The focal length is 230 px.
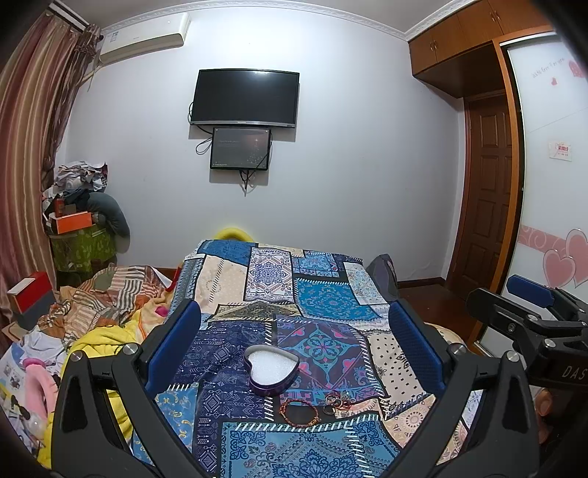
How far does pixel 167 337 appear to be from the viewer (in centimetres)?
7.8

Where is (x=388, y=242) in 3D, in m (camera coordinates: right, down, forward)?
(0.805, 0.044, 1.840)

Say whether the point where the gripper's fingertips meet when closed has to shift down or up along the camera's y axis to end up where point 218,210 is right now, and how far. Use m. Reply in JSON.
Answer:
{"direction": "up", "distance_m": 0.221}

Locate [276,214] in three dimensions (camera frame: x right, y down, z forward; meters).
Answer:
(-0.136, -0.162, 1.621)

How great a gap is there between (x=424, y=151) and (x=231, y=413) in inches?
85.45

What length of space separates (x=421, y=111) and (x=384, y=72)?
48.7 centimetres

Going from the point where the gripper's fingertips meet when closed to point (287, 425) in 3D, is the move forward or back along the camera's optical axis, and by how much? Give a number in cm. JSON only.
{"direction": "forward", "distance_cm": 11.6}

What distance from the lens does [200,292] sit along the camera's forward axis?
0.641 m

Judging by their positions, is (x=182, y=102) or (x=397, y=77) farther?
(x=397, y=77)

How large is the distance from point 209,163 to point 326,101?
0.974 metres

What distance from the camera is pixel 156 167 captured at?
1.372 meters

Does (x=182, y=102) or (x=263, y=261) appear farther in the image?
(x=182, y=102)

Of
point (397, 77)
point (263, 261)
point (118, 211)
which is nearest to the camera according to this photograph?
point (263, 261)

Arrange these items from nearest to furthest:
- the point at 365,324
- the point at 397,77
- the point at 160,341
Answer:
the point at 160,341 → the point at 365,324 → the point at 397,77

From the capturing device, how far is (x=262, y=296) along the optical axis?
0.728 m

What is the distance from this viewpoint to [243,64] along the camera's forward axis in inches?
50.68

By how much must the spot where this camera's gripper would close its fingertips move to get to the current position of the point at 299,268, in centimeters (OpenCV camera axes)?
(1.7, 9.2, 76.3)

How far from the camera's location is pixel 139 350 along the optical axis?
64mm

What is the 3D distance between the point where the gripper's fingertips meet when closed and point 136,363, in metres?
0.094

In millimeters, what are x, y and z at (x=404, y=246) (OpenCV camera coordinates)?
(989, 87, 1884)

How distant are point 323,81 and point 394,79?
687 mm

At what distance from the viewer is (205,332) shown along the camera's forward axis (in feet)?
1.382

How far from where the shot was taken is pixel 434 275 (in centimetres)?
206.5

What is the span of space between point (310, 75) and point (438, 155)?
4.466ft

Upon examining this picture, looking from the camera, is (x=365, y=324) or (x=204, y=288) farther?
(x=204, y=288)

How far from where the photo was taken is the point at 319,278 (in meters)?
0.864

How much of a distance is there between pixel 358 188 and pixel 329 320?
1.304m
